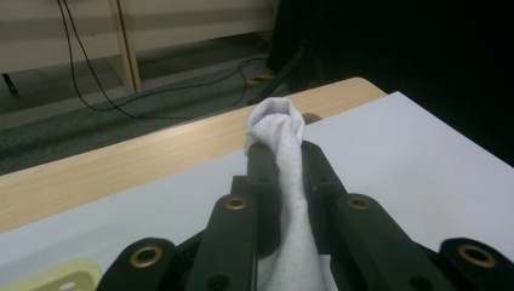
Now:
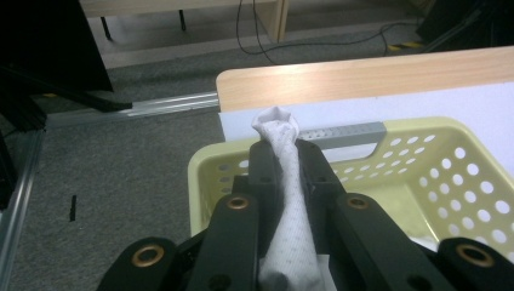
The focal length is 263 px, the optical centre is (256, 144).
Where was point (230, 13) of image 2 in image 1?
[78, 68]
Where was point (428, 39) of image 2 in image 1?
[275, 71]
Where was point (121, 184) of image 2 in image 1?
out of view
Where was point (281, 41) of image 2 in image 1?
[140, 91]
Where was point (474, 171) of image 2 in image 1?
out of view
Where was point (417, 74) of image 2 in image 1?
[185, 146]
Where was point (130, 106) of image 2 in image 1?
out of view
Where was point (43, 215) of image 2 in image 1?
out of view
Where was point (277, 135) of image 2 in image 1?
moved
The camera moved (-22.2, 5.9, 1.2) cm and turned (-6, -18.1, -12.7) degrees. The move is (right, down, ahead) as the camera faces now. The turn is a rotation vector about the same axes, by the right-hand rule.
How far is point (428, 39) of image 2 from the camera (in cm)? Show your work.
In image 1: (275, 71)
Lens distortion: small
Corrected for the turn = (275, 71) rotated by (6, 18.1, 12.7) degrees = (387, 49)
Shift in x = 387 - 428 = -41 px
Pixels from centre = 387 - 256 = 131 px
Depth = (focal length * move right - pixels from centre * move ahead) / shift = (263 * (-22.2) - 131 * 1.2) / (-41) = (-5838.6 - 157.2) / (-41) = -5995.8 / (-41) = 146.2 cm
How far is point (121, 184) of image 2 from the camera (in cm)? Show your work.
In image 1: out of view, so can't triangulate
Depth ≈ 95.8 cm
